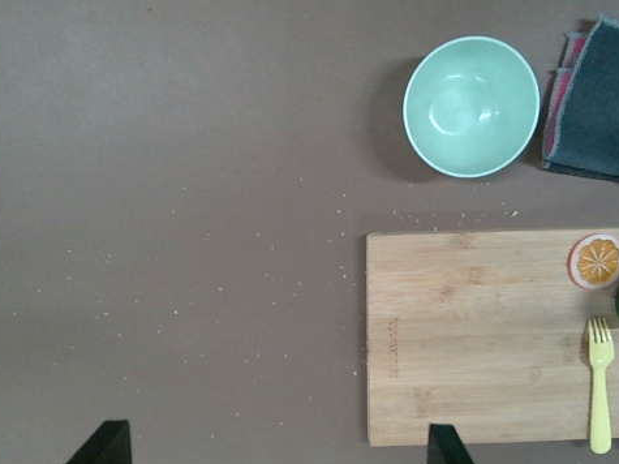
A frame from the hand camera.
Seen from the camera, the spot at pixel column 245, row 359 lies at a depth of 0.545 m.
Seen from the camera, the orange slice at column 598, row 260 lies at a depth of 0.500 m.
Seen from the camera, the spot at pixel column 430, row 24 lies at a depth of 0.481 m.
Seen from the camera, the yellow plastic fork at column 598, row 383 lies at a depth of 0.522 m.
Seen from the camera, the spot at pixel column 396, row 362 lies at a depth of 0.527 m.
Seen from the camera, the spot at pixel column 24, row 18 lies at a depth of 0.487 m.
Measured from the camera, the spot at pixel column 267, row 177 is 0.509 m away.
